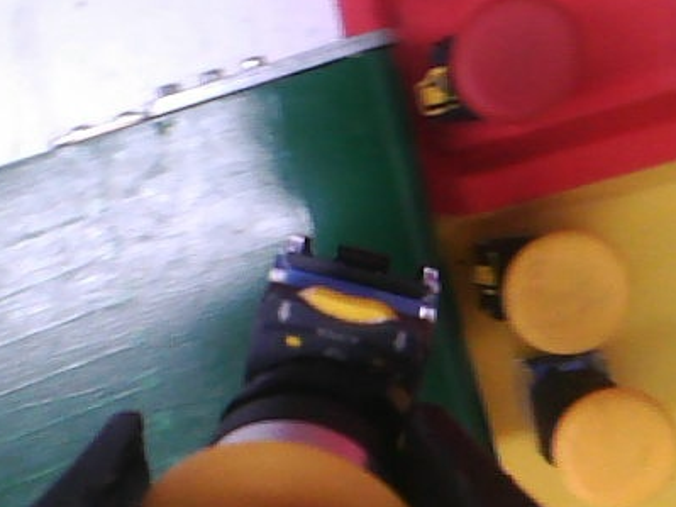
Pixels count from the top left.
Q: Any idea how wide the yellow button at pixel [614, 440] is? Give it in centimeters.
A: 3.6 cm
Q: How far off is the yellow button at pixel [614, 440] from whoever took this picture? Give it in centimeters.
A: 25.7 cm
